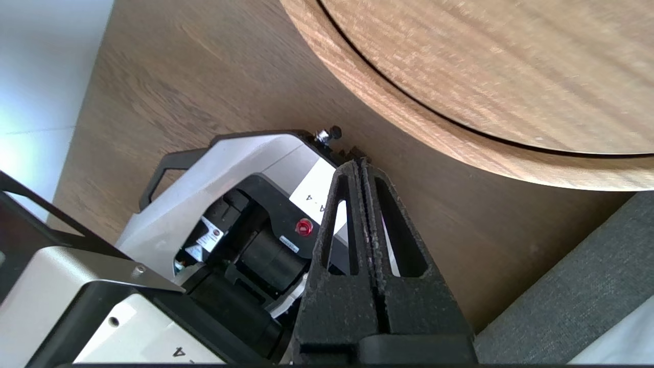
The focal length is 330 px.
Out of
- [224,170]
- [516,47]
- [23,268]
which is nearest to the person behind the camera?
[516,47]

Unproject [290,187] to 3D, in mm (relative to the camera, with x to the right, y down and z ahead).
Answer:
(-65, 6, 575)

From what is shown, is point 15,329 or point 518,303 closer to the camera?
point 15,329

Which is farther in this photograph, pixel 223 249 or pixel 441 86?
pixel 223 249

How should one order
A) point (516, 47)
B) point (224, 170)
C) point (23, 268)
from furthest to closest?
point (224, 170), point (23, 268), point (516, 47)

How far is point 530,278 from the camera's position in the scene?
2.536 feet

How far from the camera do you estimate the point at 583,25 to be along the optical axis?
15.9cm

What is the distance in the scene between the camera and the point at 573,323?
52.0 cm

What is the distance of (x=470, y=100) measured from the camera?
0.177 meters

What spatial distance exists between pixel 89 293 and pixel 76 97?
0.841 meters

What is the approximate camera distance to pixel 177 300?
1.128 ft

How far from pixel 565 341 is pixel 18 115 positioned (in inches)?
48.49

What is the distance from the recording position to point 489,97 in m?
0.175

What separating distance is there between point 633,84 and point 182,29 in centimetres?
89.2

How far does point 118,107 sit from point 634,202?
1.193 meters

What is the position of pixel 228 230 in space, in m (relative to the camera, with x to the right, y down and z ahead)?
(-0.203, 0.094, 0.675)

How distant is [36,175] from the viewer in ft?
3.095

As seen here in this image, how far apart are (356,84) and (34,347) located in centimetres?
38.5

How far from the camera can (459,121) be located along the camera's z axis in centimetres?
18.1

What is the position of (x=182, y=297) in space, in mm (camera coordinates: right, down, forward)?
(-157, 122, 355)

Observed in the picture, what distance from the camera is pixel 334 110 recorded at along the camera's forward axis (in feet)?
2.541

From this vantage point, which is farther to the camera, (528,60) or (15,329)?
(15,329)

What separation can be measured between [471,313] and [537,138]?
791 millimetres
